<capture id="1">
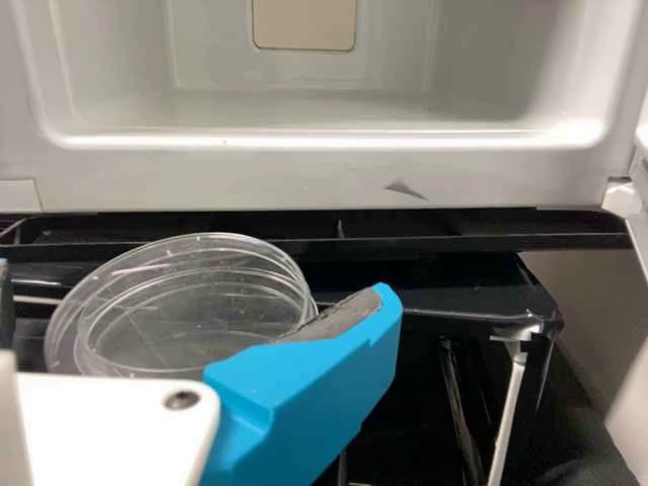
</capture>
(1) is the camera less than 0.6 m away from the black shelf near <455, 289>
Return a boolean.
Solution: True
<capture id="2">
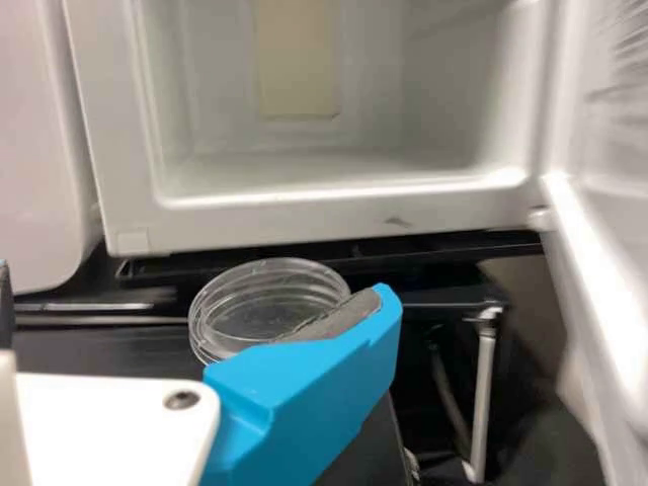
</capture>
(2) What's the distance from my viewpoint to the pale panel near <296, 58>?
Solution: 0.548 m.
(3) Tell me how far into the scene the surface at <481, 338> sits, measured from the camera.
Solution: 0.328 m.
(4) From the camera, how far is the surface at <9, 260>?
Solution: 0.332 m.
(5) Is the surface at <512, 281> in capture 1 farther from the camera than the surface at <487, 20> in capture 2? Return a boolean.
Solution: False
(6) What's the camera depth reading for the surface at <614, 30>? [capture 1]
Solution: 0.220 m.
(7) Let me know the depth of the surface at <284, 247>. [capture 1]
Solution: 0.224 m.
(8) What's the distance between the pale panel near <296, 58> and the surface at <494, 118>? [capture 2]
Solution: 0.272 m.
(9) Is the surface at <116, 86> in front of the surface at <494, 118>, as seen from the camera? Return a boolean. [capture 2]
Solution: True
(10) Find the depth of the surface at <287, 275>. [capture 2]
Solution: 0.292 m.
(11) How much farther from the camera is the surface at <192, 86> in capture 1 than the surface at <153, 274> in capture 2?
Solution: 0.146 m.
